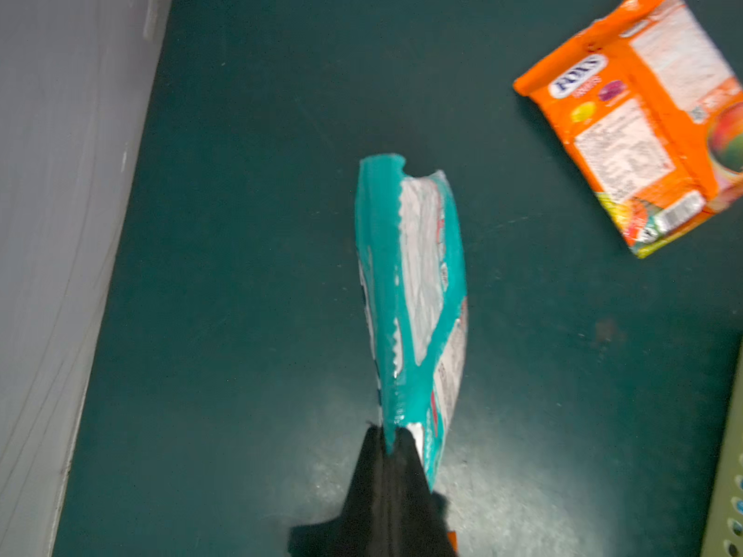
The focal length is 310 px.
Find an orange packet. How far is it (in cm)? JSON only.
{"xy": [668, 138], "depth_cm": 23.3}
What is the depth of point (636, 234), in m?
0.239
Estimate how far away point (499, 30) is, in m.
0.259
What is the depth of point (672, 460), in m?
0.243
